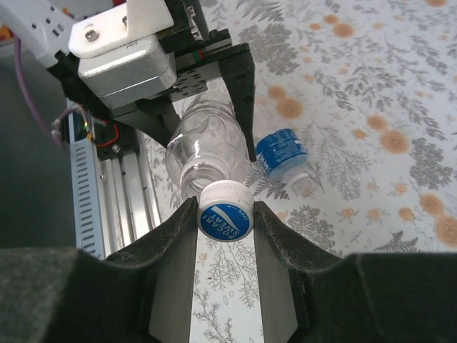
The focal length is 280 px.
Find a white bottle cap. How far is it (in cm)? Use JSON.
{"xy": [226, 206], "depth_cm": 13.2}
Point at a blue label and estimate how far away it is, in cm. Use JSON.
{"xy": [281, 146], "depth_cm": 38.3}
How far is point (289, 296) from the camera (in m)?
0.06
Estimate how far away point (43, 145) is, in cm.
50.5
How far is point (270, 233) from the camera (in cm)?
9.7
